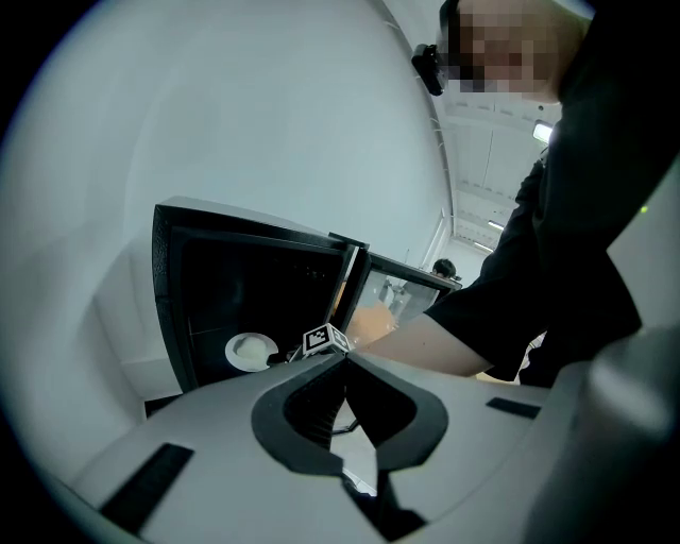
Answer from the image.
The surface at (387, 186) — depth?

Looks like 130 cm.

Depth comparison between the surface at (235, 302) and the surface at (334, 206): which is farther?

The surface at (334, 206) sits farther back.

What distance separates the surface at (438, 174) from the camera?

That's 208 cm.

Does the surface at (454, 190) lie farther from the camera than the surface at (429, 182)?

yep

